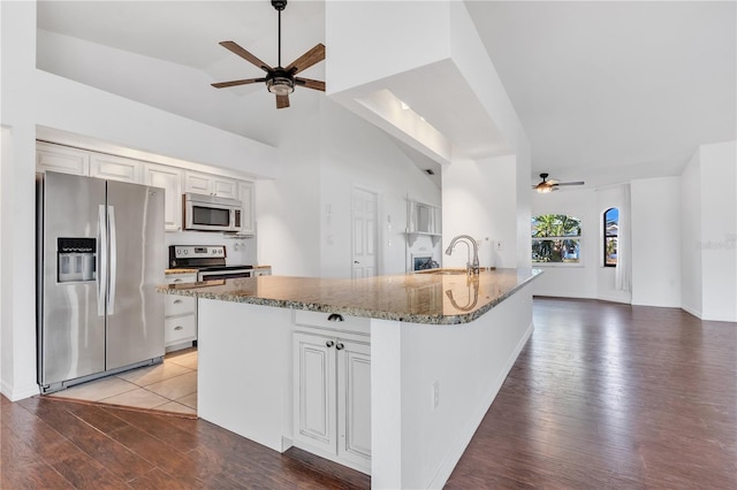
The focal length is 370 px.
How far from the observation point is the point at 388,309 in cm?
126

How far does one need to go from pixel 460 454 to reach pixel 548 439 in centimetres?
55

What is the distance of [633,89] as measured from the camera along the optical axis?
370 cm

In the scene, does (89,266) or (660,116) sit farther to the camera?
(660,116)

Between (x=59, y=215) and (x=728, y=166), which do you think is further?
(x=728, y=166)

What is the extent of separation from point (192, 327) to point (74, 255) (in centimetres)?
139

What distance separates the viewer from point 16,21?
2.55m

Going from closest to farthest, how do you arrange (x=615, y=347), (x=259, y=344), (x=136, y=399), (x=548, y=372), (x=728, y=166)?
(x=259, y=344) → (x=136, y=399) → (x=548, y=372) → (x=615, y=347) → (x=728, y=166)

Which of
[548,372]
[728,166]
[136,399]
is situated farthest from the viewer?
[728,166]

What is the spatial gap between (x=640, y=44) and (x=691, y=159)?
3.56m

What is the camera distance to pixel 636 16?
2.69 metres

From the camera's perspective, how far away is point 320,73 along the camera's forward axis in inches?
169

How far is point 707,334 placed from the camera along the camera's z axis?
4348mm

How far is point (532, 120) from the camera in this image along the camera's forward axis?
4.48 metres

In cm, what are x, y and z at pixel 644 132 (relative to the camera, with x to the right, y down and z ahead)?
(351, -143, 466)

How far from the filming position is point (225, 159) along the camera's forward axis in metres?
4.16

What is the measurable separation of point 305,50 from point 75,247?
2.82 metres

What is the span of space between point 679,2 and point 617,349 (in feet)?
10.0

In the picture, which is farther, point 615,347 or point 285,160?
point 285,160

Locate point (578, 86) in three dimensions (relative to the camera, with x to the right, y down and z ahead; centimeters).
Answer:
(212, -160, 370)

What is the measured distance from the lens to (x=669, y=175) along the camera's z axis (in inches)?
248

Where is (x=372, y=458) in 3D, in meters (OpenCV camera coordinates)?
(0.01, 0.79, 1.35)

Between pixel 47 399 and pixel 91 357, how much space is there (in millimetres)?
385
